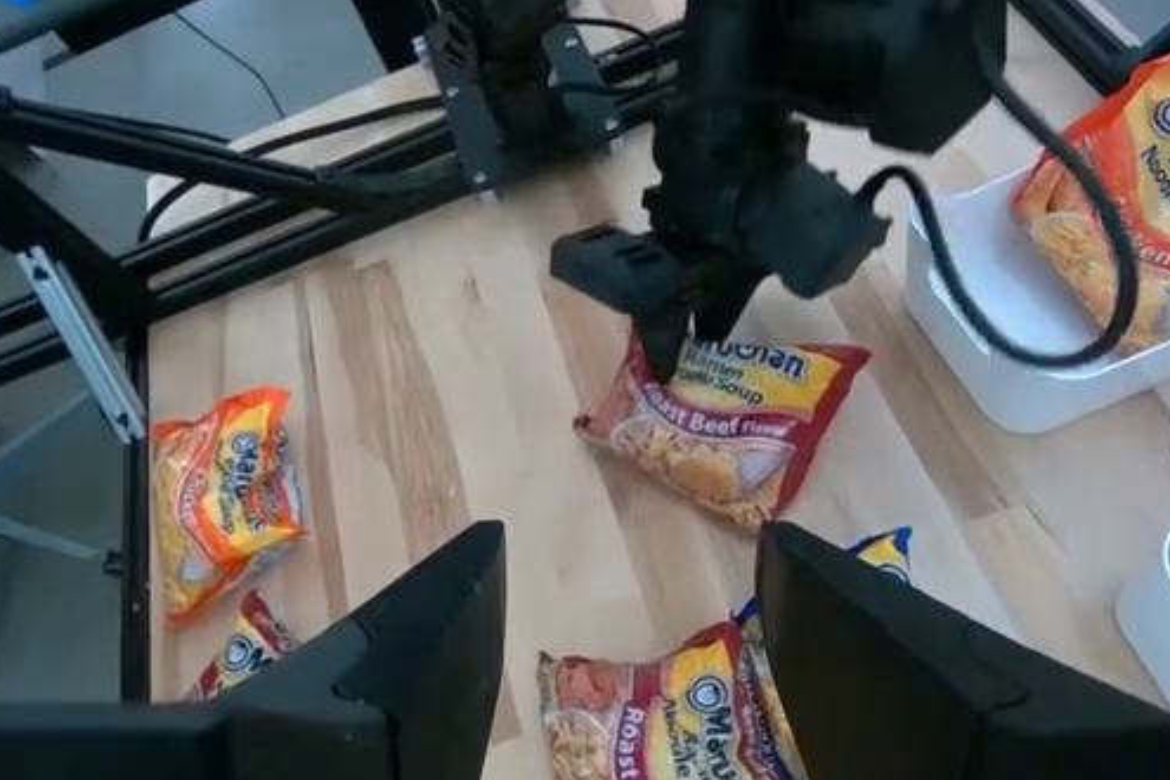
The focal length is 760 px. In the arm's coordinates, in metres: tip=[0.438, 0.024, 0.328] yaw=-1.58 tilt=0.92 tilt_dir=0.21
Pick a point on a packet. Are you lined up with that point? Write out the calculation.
Packet: pixel (225, 469)
Spot straight below the gripper: (758, 774)
Error right in the picture ≈ -0.316 m
Error up in the picture ≈ 0.185 m
Picture right, in the arm's axes = (cos(yaw), sin(yaw)) = (cos(-1.58), sin(-1.58)) = (-0.009, -1.000)
Picture up, in the arm's axes = (-sin(yaw), cos(yaw)) = (1.000, -0.009)
Move = error right × picture right + error up × picture up = -0.316 × (-0.009, -1.000) + 0.185 × (1.000, -0.009) = (0.188, 0.314) m
New position = tip + move = (0.438, 0.024) + (0.188, 0.314) = (0.626, 0.338) m
Distance to move = √(0.188² + 0.314²) = 0.366 m
Lined up (within 0.02 m)? 0.366 ≥ 0.02, so no
